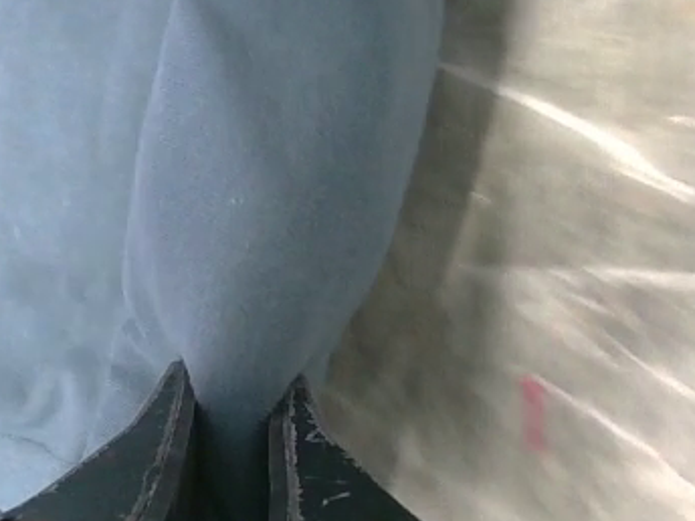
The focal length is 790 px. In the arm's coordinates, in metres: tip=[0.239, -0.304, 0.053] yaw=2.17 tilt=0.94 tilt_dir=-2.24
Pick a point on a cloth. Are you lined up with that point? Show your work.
Cloth: at (104, 75)
Going straight down, the gripper lands at: (323, 368)
Offset right in the image ≈ -0.059 m
Offset up in the image ≈ 0.074 m
Image right, in the arm's axes = (cos(yaw), sin(yaw)) = (cos(2.17), sin(2.17)) = (-0.564, 0.826)
Image up, in the arm's axes = (-sin(yaw), cos(yaw)) = (-0.826, -0.564)
Move = offset right × image right + offset up × image up = -0.059 × (-0.564, 0.826) + 0.074 × (-0.826, -0.564) = (-0.028, -0.090) m
New position = tip + move = (0.239, -0.304) + (-0.028, -0.090) = (0.211, -0.394) m
Length of the move = √((-0.028)² + (-0.090)²) = 0.094 m
Lined up (within 0.02 m)? 0.094 ≥ 0.02, so no
